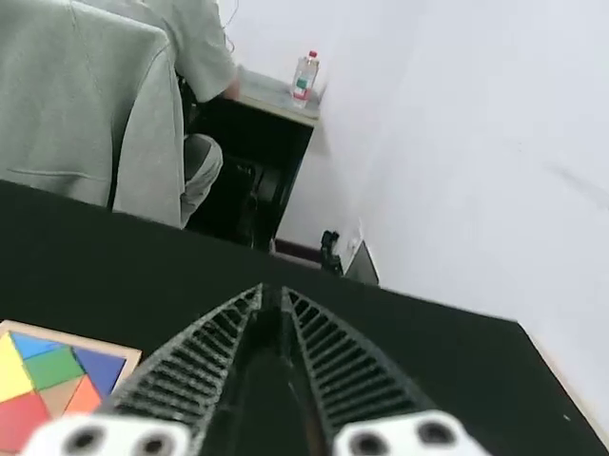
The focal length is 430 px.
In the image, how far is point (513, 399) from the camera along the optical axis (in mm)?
477

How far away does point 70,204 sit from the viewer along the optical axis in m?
0.557

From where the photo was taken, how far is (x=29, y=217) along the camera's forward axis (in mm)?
513

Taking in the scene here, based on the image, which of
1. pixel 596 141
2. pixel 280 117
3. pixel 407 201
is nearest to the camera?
pixel 596 141

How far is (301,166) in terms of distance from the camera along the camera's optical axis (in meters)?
1.964

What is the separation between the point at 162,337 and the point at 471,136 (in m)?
0.783

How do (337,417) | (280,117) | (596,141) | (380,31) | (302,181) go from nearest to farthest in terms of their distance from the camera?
(337,417)
(596,141)
(380,31)
(280,117)
(302,181)

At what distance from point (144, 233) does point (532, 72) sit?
0.713 meters

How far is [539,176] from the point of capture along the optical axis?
0.699 metres

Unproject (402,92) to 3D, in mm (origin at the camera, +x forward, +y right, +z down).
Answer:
(1414, 340, -420)

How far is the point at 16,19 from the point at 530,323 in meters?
0.866

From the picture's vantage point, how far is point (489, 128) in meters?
0.875

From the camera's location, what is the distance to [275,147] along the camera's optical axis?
1839mm

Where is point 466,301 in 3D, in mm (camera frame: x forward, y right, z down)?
(812, 314, 151)

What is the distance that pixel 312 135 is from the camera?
1.917 meters

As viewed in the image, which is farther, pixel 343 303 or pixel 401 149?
pixel 401 149

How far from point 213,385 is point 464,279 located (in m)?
0.827

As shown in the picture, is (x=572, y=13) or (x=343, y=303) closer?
(x=343, y=303)

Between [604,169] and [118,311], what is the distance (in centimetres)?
62.1

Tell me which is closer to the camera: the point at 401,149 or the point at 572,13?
the point at 572,13

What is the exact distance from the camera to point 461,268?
2.816 feet

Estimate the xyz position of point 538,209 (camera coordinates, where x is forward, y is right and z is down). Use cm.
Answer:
(68.4, 37.7, -1.8)

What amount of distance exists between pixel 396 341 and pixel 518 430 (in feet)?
0.481
